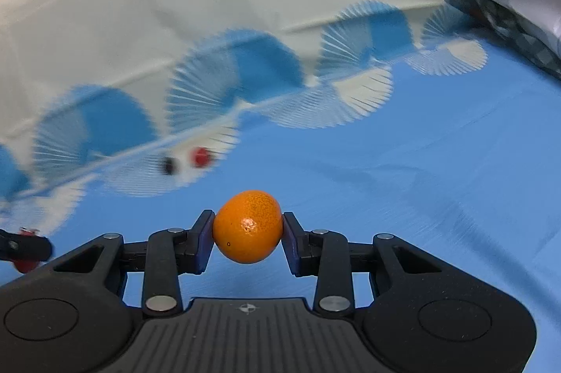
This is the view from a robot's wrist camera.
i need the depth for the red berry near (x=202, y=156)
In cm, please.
44 cm
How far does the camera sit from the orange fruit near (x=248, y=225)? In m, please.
0.12 m
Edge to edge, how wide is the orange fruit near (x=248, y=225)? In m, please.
0.03 m
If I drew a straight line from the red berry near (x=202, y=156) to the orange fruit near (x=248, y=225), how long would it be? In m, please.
0.33 m
